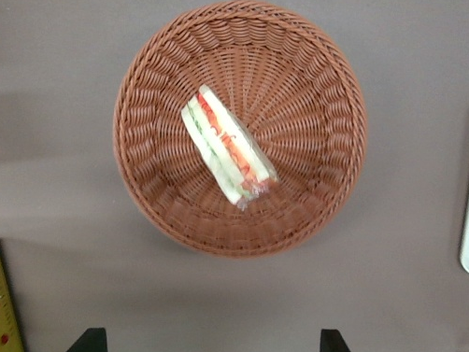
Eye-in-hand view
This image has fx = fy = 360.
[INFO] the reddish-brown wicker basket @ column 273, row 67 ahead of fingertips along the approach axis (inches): 11.9
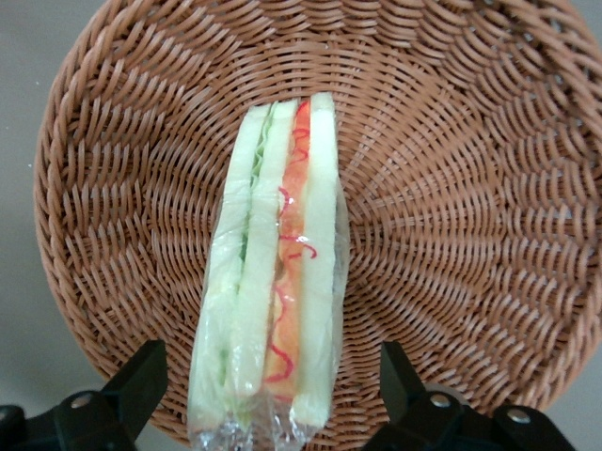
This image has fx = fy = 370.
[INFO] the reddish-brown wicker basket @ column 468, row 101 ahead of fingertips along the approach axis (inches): 1.9
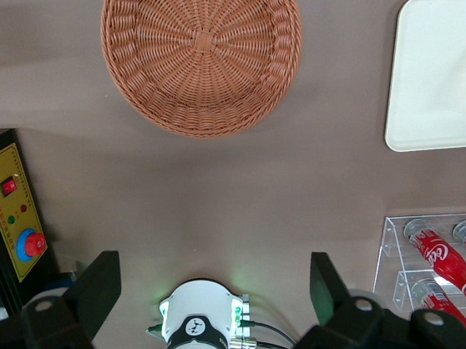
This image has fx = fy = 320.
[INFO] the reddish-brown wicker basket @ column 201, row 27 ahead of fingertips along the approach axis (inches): 14.8
